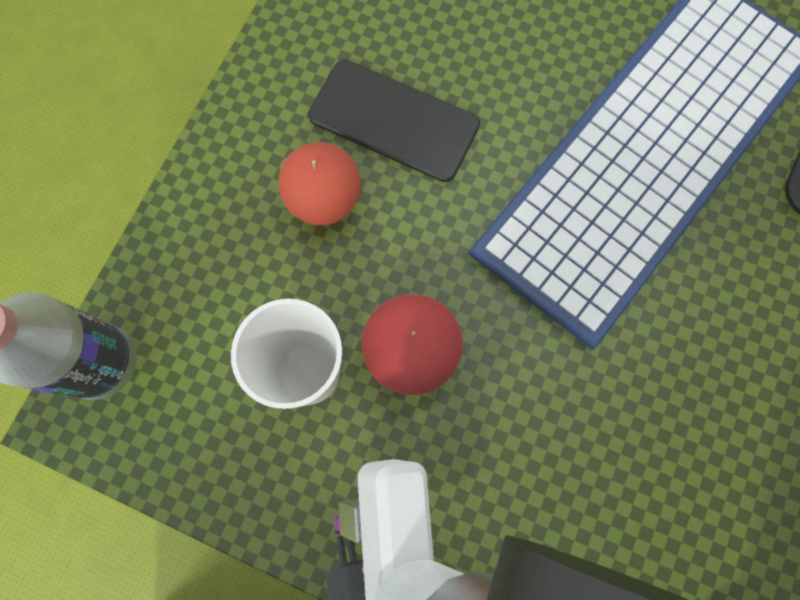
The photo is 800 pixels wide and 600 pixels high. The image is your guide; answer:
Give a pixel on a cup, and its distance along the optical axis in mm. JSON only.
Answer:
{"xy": [287, 354], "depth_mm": 519}

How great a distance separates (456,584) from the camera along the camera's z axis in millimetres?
257

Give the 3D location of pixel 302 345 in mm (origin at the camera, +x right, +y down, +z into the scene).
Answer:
(-79, 37, 521)

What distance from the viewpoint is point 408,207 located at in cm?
55.7

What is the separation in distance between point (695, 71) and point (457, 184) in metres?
0.237

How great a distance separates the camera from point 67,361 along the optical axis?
0.422 meters

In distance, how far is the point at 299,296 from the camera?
0.538 metres

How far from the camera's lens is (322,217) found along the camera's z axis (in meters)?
0.513

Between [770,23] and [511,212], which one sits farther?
[770,23]

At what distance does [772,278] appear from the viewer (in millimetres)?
543

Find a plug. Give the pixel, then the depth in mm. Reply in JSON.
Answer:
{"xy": [346, 575], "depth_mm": 376}

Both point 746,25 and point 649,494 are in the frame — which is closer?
point 649,494

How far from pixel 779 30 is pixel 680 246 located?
8.94 inches

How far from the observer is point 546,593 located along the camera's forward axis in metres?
0.186

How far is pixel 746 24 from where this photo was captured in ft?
1.920

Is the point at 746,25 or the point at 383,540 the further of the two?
the point at 746,25

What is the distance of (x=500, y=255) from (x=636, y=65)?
0.222 metres

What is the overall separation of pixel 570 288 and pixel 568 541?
7.83 inches

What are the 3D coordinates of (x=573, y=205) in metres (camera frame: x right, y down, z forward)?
(0.147, -0.080, 0.540)
